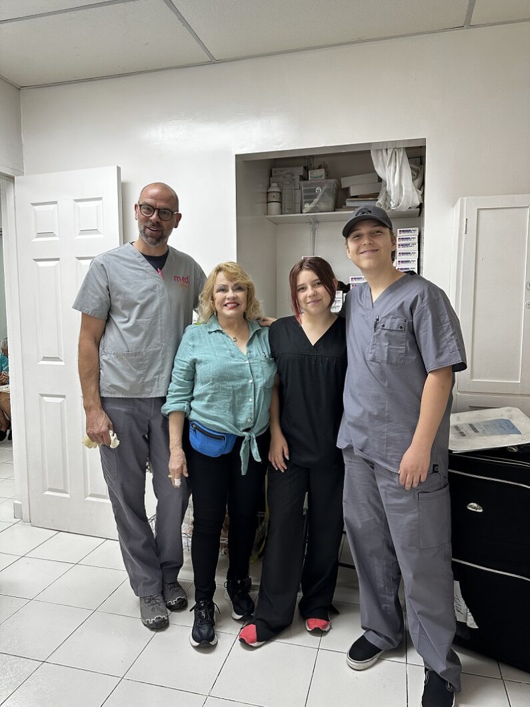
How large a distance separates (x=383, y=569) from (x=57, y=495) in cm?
198

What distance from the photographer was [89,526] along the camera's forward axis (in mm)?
2922

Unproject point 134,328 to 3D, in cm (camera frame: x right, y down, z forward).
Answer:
(-53, -10, 209)

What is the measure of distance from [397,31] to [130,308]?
1714mm

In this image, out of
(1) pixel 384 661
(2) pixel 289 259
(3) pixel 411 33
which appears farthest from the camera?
(2) pixel 289 259

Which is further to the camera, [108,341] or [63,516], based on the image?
[63,516]

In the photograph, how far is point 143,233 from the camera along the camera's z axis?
2.08 m

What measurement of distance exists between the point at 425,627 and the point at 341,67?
7.83ft

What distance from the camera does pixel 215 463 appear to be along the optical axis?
1950mm

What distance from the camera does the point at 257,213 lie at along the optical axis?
300cm

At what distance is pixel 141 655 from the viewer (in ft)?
6.32

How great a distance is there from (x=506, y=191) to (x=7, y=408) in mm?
4457

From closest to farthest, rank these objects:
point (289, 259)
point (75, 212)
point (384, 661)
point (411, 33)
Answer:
1. point (384, 661)
2. point (411, 33)
3. point (75, 212)
4. point (289, 259)

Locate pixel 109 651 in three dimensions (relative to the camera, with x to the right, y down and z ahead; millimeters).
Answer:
(-594, 1136, 1945)

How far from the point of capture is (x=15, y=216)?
2930mm

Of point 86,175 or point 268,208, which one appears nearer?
point 86,175

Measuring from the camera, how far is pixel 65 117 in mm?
2836

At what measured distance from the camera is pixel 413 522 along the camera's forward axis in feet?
5.49

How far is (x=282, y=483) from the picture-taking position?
1972 millimetres

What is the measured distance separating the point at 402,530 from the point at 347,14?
2063 mm

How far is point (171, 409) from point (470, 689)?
1428mm

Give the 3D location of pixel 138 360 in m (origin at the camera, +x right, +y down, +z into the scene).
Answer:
(-0.52, 0.03, 2.09)

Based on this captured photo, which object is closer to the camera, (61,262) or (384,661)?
(384,661)
